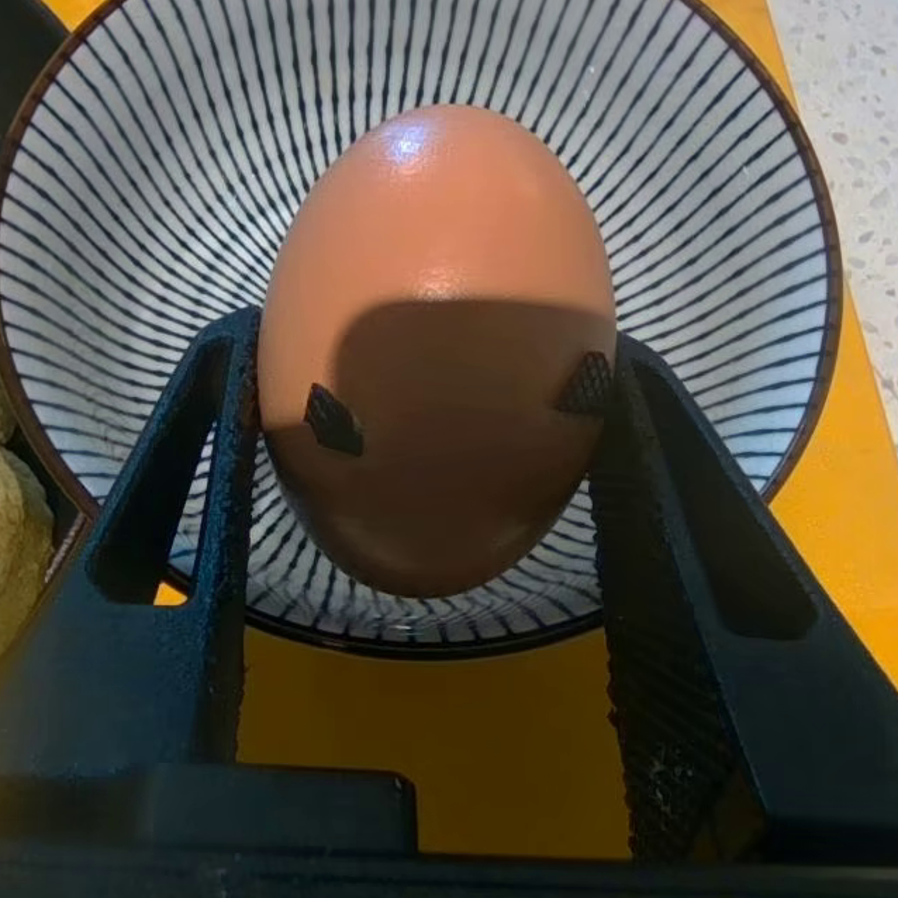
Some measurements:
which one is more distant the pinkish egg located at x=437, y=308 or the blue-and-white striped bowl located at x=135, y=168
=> The blue-and-white striped bowl.
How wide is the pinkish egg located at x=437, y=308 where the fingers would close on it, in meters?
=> 0.036 m.
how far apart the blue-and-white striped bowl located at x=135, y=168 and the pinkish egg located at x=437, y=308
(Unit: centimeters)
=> 7.5 cm.
